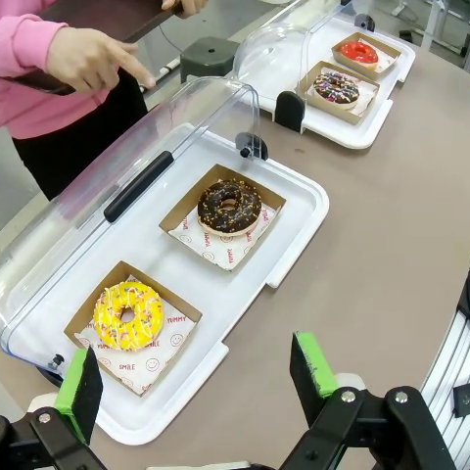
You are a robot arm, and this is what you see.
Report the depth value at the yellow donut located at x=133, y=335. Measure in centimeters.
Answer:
43.5 centimeters.
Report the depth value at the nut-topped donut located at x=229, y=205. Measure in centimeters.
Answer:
52.8 centimeters.
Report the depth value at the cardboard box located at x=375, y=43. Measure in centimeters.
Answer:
68.7 centimeters.
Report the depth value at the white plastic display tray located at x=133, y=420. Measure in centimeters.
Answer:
40.2 centimeters.
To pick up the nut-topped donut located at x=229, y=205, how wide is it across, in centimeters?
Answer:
9.1 centimeters.
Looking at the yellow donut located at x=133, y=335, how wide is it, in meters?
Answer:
0.092 meters.
